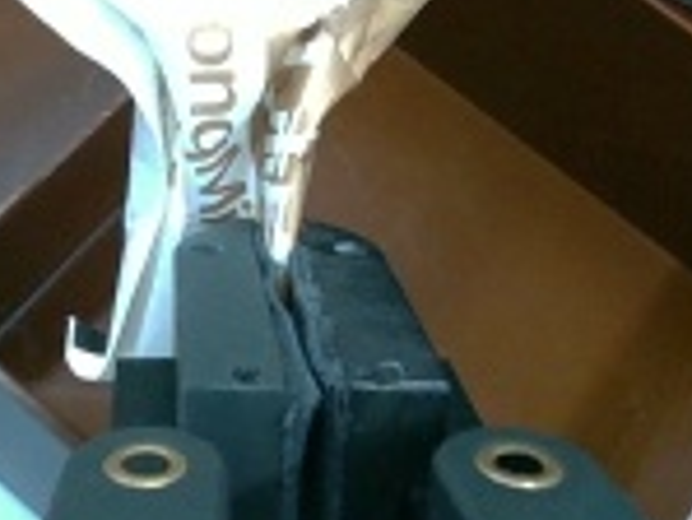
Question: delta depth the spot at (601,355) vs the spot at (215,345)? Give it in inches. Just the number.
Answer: 5.2

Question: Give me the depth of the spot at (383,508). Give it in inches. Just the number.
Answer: 3.1

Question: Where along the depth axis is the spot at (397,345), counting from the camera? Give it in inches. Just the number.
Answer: 3.2

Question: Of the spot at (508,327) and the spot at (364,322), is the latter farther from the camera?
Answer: No.

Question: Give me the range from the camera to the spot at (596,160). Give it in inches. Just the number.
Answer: 8.6

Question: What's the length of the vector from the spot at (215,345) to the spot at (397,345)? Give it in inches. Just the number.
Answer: 0.6

